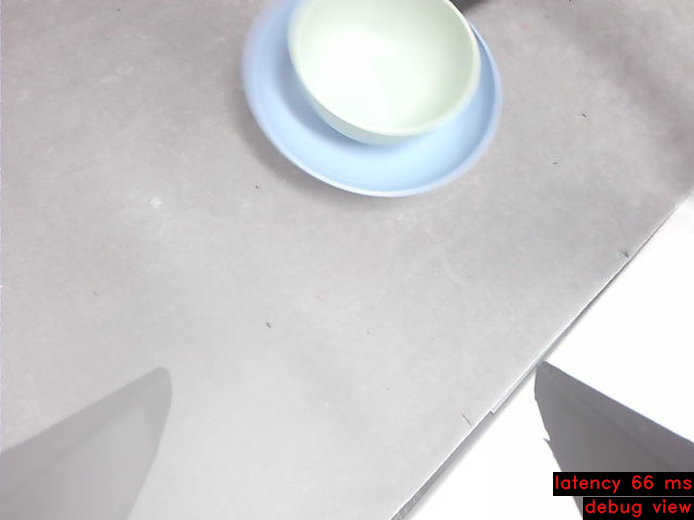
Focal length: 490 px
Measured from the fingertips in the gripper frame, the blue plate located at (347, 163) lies 1 cm left, 0 cm up and 33 cm forward.
